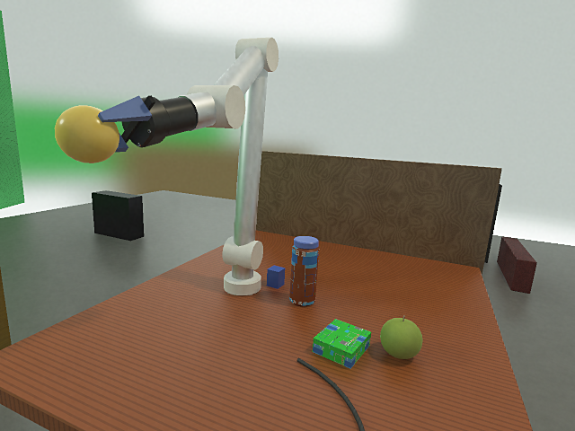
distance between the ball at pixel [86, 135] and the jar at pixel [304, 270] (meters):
0.50
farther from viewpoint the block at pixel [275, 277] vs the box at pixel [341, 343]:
block
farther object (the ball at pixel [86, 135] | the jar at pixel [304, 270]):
jar
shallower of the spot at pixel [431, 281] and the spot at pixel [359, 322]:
spot at pixel [359, 322]
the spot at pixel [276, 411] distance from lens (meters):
0.48
